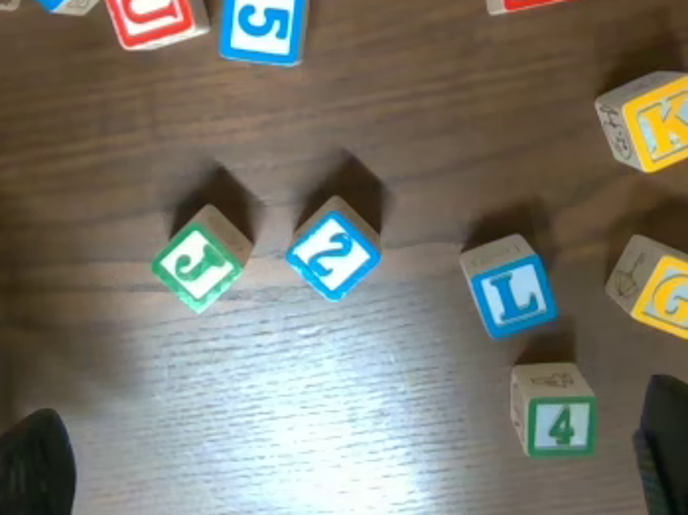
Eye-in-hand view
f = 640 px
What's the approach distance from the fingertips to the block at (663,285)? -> 157 millimeters along the approach axis.
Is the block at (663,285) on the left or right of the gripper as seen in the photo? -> The block at (663,285)? right.
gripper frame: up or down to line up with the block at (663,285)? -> Move down.
